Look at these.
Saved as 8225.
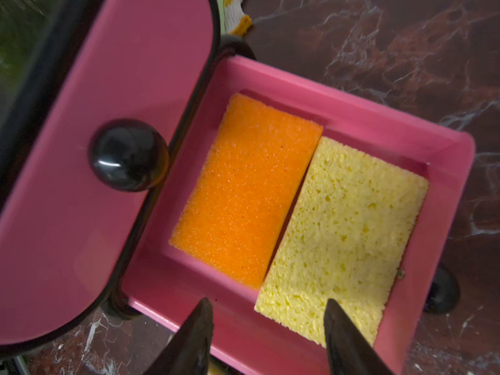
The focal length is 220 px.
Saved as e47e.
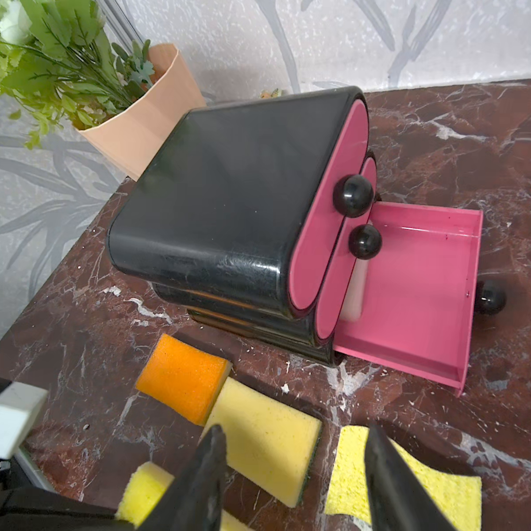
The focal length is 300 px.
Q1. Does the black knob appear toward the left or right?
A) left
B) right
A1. B)

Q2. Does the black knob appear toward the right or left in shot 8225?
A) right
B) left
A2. B)

